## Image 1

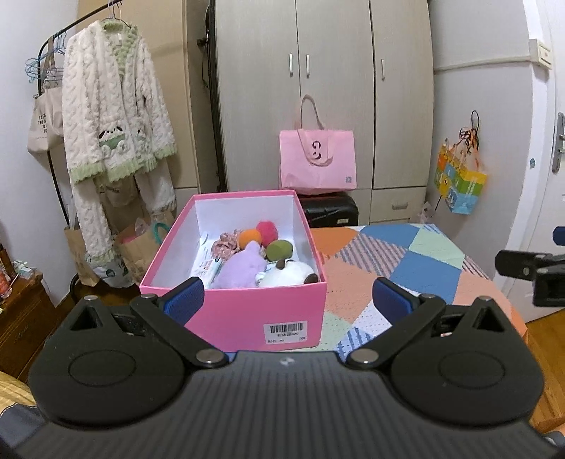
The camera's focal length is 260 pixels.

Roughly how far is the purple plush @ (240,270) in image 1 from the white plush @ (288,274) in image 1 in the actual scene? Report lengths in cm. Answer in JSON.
{"value_cm": 9.8}
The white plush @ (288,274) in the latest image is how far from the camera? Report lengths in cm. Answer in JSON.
{"value_cm": 29.5}
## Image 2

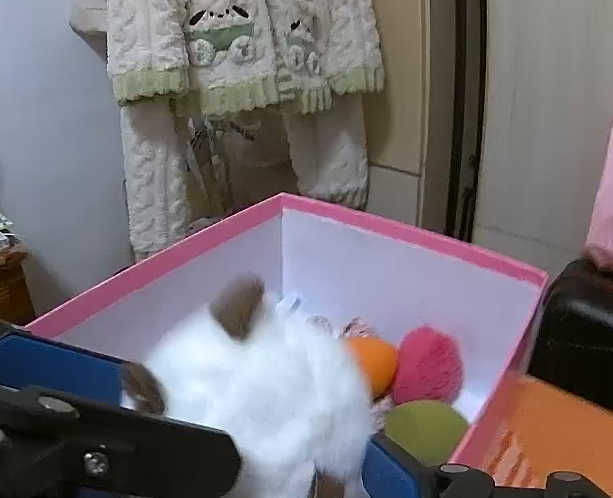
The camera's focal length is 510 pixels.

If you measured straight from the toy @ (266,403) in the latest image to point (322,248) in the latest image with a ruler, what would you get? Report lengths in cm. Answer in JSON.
{"value_cm": 26.1}
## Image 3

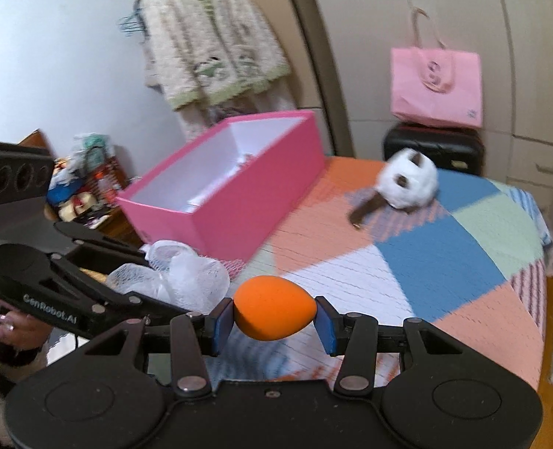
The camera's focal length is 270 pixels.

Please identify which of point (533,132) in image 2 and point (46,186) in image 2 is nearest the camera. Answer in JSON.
{"value": "point (533,132) in image 2"}
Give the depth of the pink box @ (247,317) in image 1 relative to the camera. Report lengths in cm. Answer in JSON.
{"value_cm": 26.7}
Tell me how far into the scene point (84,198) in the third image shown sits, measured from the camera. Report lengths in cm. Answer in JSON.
{"value_cm": 105.8}
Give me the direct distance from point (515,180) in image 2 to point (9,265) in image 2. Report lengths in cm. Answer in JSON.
{"value_cm": 99.5}
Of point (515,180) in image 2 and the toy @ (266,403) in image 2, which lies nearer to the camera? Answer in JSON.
{"value": "toy @ (266,403) in image 2"}
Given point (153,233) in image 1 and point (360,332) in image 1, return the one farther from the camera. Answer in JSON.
{"value": "point (153,233) in image 1"}
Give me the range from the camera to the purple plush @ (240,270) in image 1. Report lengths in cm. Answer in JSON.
{"value_cm": 36.6}
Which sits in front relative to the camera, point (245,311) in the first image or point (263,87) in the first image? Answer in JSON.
{"value": "point (245,311) in the first image"}
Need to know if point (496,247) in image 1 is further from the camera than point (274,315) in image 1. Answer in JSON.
{"value": true}
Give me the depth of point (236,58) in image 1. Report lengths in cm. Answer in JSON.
{"value_cm": 95.2}
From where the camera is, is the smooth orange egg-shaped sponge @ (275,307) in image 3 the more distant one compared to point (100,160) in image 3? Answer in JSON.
{"value": false}
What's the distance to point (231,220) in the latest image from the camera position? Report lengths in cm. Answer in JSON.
{"value_cm": 31.0}
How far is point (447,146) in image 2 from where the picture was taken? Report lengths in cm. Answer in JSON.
{"value_cm": 118.2}
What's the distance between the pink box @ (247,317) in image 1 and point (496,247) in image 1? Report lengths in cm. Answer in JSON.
{"value_cm": 97.2}
